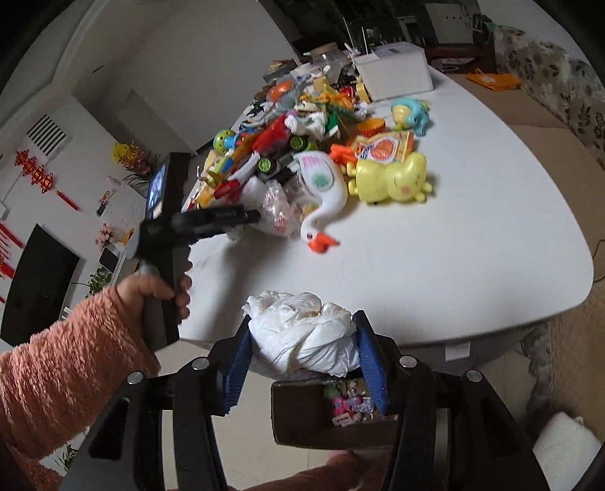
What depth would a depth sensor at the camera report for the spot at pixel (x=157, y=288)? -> About 199 millimetres
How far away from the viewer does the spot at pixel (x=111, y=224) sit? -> About 1944 millimetres
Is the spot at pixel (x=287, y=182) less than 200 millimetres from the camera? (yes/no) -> No
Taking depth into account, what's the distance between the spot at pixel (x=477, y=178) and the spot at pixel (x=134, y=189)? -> About 3214 millimetres
